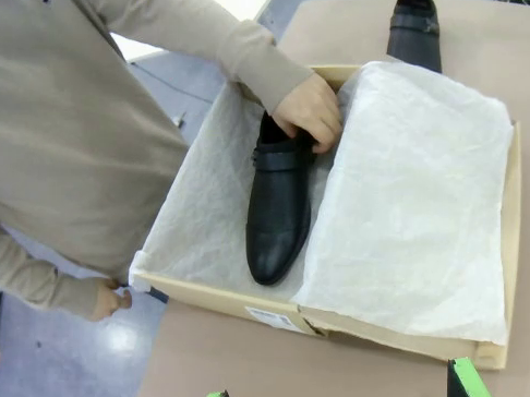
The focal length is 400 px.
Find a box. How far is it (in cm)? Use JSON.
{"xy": [266, 309], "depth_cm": 38.5}
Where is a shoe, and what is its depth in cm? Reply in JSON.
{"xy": [278, 225], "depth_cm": 49.5}
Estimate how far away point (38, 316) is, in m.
1.952
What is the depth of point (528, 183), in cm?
47.9
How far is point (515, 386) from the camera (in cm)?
39.0
